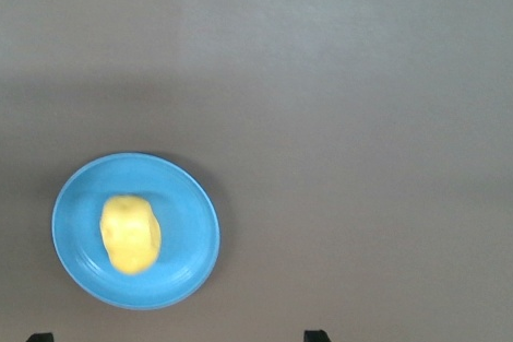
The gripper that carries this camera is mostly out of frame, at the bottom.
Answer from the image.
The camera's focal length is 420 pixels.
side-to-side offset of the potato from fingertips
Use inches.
Around 2.7 inches left.

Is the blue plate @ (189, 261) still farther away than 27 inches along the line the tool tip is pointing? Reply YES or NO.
NO

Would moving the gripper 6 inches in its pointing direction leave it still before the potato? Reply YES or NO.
YES

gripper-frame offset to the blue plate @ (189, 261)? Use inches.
Go 0.3 inches left, 2.8 inches down and 13.4 inches forward.

